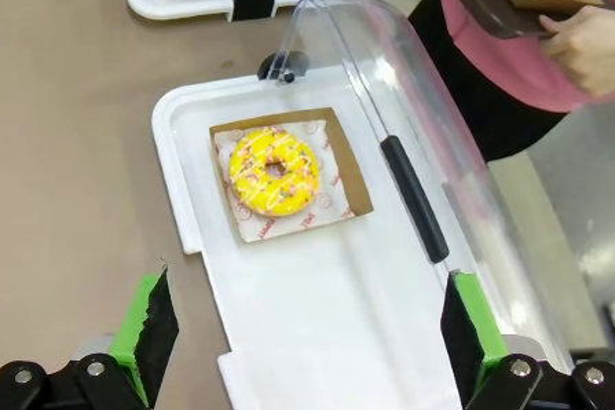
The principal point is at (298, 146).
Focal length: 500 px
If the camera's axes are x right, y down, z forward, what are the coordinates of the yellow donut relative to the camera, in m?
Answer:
(-0.024, 0.018, 0.500)
